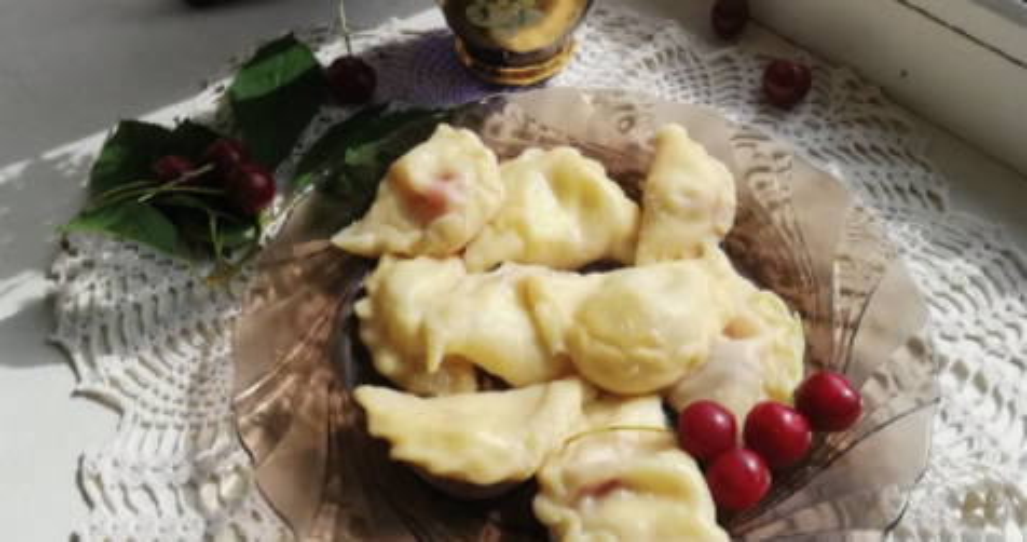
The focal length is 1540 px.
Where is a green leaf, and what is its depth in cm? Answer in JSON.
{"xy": [363, 154], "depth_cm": 59.2}
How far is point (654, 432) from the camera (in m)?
0.517
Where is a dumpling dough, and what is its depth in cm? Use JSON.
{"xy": [475, 428], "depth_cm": 51.1}
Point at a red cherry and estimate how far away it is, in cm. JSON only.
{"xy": [829, 402], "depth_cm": 51.3}
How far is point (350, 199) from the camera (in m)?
0.585
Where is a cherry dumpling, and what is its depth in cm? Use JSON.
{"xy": [430, 199], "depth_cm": 56.2}
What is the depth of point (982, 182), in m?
0.629
